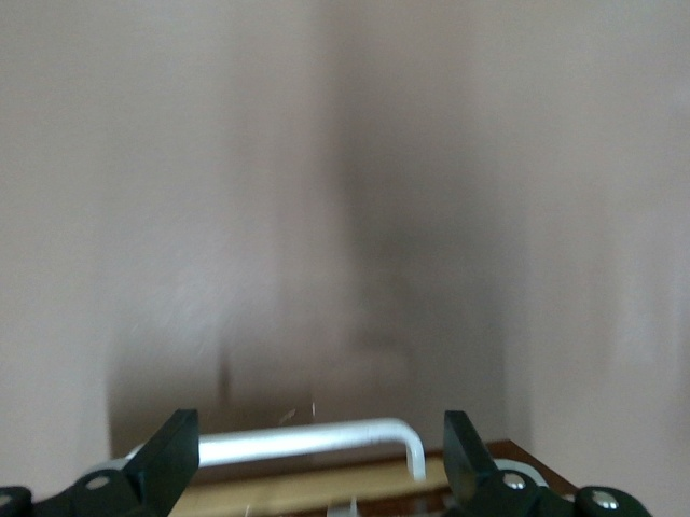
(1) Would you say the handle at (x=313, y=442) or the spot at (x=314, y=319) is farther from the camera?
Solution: spot at (x=314, y=319)
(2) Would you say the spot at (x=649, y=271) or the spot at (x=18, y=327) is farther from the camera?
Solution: spot at (x=649, y=271)
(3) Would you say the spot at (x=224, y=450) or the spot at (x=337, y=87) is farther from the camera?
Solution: spot at (x=337, y=87)
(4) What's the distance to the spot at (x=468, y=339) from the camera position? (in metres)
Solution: 0.403
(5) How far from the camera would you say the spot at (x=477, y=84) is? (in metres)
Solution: 0.399
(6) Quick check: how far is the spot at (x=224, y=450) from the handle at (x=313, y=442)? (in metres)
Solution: 0.048
